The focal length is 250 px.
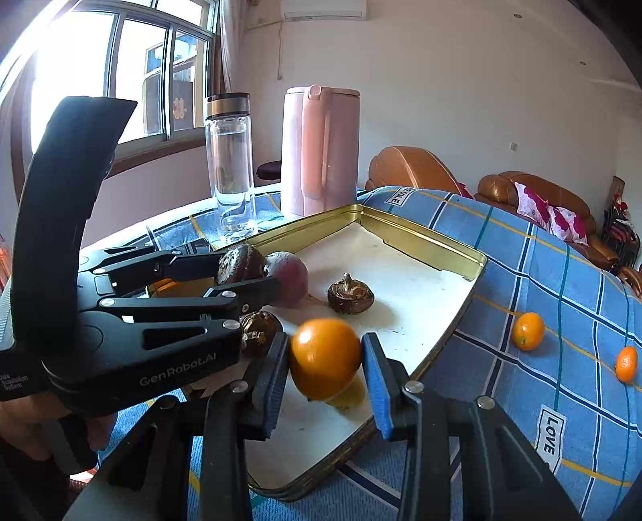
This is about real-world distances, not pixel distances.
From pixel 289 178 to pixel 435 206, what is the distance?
24.2 centimetres

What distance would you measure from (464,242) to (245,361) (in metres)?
0.32

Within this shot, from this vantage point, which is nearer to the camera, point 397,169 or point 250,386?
point 250,386

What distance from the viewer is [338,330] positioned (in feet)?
0.34

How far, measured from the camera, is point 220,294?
0.12 meters

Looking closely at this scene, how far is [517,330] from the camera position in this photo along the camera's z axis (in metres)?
0.18

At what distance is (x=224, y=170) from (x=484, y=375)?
37.4 cm

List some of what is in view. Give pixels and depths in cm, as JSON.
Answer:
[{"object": "blurred orange", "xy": [325, 359], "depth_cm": 9.6}]

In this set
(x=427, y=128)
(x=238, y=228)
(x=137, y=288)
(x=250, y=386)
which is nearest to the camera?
(x=250, y=386)

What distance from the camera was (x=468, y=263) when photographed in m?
0.24

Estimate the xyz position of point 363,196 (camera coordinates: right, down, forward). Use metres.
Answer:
(0.081, -0.162, 0.479)

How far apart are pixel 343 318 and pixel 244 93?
0.991 ft

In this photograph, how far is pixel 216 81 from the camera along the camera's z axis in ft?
4.82

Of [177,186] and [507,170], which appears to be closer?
[177,186]

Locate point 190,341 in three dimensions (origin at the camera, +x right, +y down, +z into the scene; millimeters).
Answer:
(-48, 24, 77)

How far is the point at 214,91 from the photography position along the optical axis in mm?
1509

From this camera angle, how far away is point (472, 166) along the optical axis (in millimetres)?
2057

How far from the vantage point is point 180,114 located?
1.42 metres
